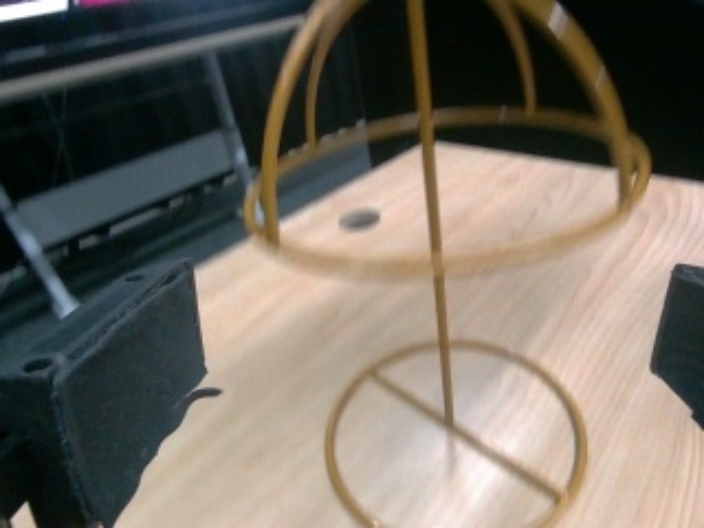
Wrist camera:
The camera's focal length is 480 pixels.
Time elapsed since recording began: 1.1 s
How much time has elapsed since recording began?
1.1 seconds
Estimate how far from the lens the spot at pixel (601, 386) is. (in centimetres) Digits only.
30.7
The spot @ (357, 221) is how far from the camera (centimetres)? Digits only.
56.5
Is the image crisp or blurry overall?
Blurry
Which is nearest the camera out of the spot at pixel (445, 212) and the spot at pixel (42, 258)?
spot at pixel (445, 212)
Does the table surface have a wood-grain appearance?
Yes, it does.
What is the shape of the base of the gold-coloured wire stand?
The base is a circular ring with a straight bar across it.
